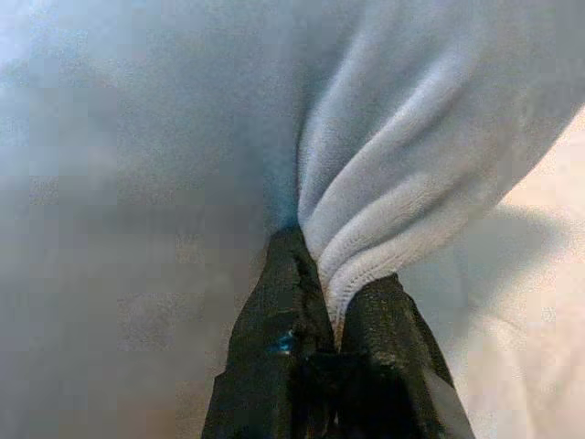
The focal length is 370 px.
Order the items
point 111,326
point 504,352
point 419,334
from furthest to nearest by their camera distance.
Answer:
point 504,352 > point 111,326 > point 419,334

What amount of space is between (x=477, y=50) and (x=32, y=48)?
0.10 m

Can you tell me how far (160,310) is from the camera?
9.2 cm

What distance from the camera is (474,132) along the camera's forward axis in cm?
7.9

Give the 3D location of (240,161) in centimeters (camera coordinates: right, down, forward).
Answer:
(-1.2, -1.3, 9.0)

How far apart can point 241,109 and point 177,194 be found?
25 millimetres

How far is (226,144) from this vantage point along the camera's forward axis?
88 millimetres

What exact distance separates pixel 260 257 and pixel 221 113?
1.47 inches

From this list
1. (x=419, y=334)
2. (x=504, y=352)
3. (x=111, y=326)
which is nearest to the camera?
(x=419, y=334)

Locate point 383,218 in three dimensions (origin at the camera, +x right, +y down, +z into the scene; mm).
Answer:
(19, 0, 75)

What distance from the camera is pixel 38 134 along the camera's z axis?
0.08 metres

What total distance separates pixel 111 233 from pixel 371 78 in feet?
0.22

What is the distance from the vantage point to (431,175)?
0.08 metres

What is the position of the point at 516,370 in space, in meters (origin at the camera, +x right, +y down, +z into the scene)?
(0.144, 0.099, 0.234)

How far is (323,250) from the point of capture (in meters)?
0.08

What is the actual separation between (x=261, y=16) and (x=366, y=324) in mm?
65

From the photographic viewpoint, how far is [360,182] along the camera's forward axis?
0.08 m

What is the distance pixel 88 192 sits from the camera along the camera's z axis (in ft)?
0.27

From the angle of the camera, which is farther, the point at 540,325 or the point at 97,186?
the point at 540,325

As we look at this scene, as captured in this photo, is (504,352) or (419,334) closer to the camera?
(419,334)

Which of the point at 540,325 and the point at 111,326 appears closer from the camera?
the point at 111,326

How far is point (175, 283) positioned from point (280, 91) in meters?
0.05

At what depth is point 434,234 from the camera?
0.247ft
